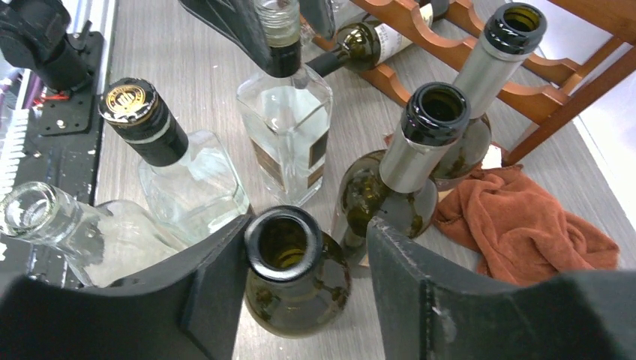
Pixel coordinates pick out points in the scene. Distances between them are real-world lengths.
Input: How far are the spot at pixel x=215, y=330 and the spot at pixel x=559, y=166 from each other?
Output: ~530 mm
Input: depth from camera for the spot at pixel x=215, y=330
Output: ~95 mm
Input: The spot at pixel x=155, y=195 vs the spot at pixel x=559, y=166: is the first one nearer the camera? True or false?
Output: true
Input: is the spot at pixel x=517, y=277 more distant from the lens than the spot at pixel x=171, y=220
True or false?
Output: true
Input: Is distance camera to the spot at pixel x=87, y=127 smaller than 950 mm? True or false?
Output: true
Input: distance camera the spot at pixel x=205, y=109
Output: ~493 mm
